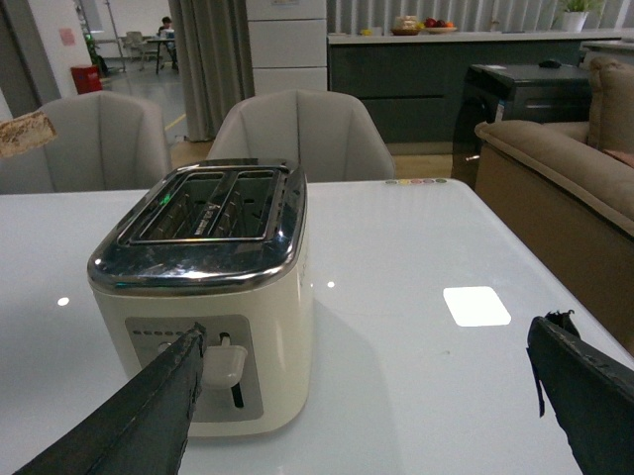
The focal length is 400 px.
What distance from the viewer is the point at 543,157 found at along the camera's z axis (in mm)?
1278

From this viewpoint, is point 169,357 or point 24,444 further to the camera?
point 24,444

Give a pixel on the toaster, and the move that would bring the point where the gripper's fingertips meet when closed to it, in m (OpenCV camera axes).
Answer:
(203, 298), offset (-0.079, 0.013, 0.146)

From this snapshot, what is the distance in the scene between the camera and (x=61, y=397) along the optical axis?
1.320 ft

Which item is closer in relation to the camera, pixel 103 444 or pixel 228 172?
pixel 103 444

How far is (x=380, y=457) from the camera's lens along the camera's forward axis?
34.1cm

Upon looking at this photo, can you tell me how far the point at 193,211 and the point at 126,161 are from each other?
74.0 cm

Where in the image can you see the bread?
[25, 134]

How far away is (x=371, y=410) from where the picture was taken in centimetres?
38.2

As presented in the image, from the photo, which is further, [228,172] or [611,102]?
[611,102]

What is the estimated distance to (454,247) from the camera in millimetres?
638

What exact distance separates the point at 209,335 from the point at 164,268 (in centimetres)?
5.3

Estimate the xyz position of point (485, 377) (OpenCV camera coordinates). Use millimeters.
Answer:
(177, 142, 412)

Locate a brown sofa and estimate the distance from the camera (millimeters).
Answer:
[555, 168], 1212 millimeters

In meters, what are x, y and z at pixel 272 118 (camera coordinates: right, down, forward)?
(-0.117, -0.325, 1.030)

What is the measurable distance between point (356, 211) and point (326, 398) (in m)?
0.43

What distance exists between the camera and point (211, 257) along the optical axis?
26.5 cm

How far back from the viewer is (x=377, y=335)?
0.47 metres

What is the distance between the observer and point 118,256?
270mm

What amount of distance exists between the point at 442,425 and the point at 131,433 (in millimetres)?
361
